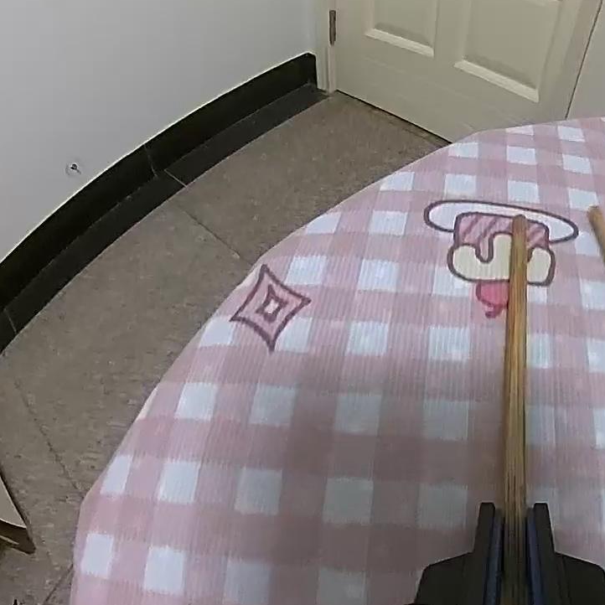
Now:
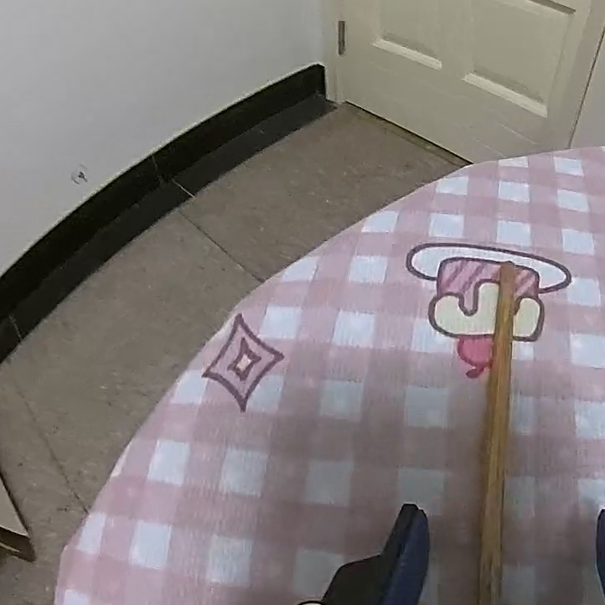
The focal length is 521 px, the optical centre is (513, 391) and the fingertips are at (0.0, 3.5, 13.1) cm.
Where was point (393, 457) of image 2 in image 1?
[419, 390]
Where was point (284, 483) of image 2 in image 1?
[311, 420]
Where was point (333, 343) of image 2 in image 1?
[358, 289]
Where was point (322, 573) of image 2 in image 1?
[351, 502]
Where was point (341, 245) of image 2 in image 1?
[361, 201]
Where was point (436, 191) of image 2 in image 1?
[448, 154]
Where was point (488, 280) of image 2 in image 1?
[501, 232]
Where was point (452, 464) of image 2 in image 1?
[476, 395]
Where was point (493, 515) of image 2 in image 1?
[515, 439]
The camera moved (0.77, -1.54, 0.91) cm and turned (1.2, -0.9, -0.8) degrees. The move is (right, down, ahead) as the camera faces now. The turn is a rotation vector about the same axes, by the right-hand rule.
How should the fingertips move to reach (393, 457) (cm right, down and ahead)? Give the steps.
In image 1: (419, 390)
Lens distortion: small
Without the rotation = (419, 390) rotated by (-1.2, 0.9, 0.8) degrees = (427, 400)
Parallax in y = 400 − 457 = -57 px
Pixels from centre = 400 − 391 = 9 px
Depth = (focal length × move down − pixels from centre × move ahead) / parallax = (521 × (-1.54) − 9 × 0.91) / (-57) = (-802.34 − 8.19) / (-57) = -810.53 / (-57) = 14.2 cm
Right of the camera ≈ -3.4 cm
Down from the camera ≈ 1.9 cm
From the fingertips = (right, down, depth) − fingertips = (-3.4, 1.9, 14.2) − (0.0, 3.5, 13.1) = (-3.4, -1.6, 1.1) cm
If I closed now, would that point be between the fingertips? no
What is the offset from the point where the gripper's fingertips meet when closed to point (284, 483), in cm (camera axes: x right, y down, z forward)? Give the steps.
In image 1: (311, 420)
Lens distortion: too large to triangulate
Estimated depth ≈ 12.5 cm
Right of the camera ≈ -6.0 cm
Down from the camera ≈ 2.4 cm
From the fingertips = (right, down, depth) − fingertips = (-6.0, 2.4, 12.5) − (0.0, 3.5, 13.1) = (-6.0, -1.1, -0.6) cm
If I closed now, would that point be between the fingertips? no
